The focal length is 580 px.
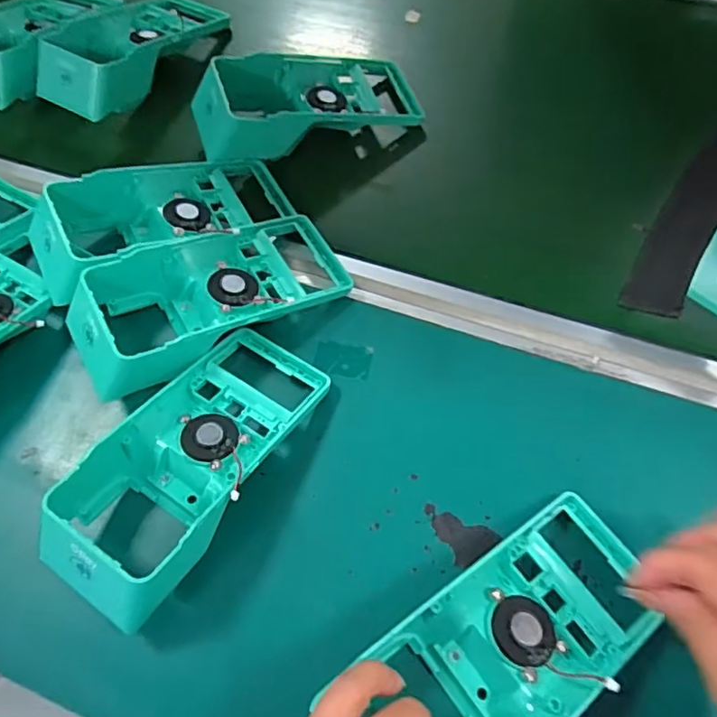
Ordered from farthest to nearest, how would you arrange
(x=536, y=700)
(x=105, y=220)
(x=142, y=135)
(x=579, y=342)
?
1. (x=142, y=135)
2. (x=105, y=220)
3. (x=579, y=342)
4. (x=536, y=700)

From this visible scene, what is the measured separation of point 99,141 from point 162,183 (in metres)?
0.120

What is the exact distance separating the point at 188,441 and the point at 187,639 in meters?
0.115

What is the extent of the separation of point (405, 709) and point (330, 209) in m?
0.365

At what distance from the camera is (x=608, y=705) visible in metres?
0.297

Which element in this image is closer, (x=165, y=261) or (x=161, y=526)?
(x=161, y=526)

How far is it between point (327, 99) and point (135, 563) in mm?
394

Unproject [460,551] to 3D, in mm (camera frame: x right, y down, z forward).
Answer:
(61, 114, 341)

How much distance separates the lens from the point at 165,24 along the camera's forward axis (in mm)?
571

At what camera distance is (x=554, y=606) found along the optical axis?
0.311 meters

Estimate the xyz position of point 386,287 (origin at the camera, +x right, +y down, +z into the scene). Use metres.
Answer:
(0.021, -0.052, 0.430)

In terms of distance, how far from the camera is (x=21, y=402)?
404 millimetres

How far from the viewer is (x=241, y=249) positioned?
428 mm

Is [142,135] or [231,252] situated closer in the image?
[231,252]

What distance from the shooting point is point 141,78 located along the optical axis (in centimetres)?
52.6

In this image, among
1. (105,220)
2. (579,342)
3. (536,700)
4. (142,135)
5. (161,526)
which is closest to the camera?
(536,700)

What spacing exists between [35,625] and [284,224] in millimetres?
315

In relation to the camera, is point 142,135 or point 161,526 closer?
point 161,526

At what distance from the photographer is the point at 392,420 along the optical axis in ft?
1.249

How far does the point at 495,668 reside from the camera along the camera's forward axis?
0.295 metres

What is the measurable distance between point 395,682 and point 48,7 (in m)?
0.685

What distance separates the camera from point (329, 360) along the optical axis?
40.2cm

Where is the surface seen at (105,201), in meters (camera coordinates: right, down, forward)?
(-0.191, -0.118, 0.435)
